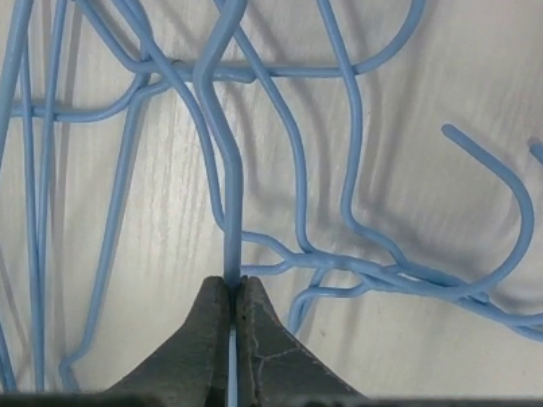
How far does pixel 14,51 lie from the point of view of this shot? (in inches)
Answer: Its depth is about 8.9 inches.
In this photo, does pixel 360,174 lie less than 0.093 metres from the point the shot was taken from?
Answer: no
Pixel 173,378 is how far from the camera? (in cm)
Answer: About 8.2 centimetres from the camera.
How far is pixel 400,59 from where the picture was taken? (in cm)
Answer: Somewhere near 19.5 centimetres.
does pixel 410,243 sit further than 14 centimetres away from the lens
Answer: yes
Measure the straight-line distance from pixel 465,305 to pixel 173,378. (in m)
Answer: Somewhere around 0.159 metres.
